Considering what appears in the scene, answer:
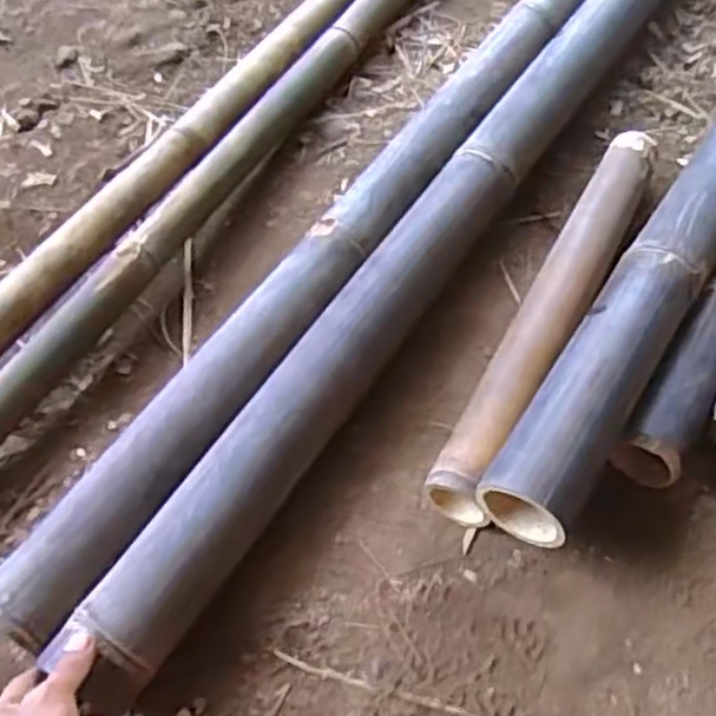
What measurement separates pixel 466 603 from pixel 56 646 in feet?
0.960

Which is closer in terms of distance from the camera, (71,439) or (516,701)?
(516,701)

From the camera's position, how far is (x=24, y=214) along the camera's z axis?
3.208 ft

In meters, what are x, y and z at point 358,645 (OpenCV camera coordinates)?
(0.003, 0.214, 0.631)

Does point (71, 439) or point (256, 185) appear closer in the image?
point (71, 439)

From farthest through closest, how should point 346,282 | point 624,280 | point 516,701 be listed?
1. point 346,282
2. point 624,280
3. point 516,701

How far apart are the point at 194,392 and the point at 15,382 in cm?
17.4

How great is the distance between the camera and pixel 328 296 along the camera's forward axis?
760mm

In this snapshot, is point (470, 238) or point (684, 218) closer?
point (684, 218)

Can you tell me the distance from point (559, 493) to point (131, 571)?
1.033 ft

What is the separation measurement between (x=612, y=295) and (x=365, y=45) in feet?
1.822

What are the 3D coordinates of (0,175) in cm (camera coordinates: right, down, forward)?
(-42.4, -22.2, 100.2)

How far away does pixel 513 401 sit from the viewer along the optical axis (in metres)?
0.668

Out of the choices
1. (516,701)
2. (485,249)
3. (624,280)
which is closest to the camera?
(516,701)

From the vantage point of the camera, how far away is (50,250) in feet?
2.723

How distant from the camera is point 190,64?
1.088m

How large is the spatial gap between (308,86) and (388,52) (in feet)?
0.470

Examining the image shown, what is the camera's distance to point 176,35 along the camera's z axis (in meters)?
1.116

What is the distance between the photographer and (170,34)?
3.671ft

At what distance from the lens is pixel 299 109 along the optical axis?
97.1 centimetres

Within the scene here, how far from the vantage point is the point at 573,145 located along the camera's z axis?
0.919m

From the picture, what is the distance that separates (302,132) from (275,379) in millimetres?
395

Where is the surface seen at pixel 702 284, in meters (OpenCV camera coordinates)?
(0.309, -0.066, 0.696)
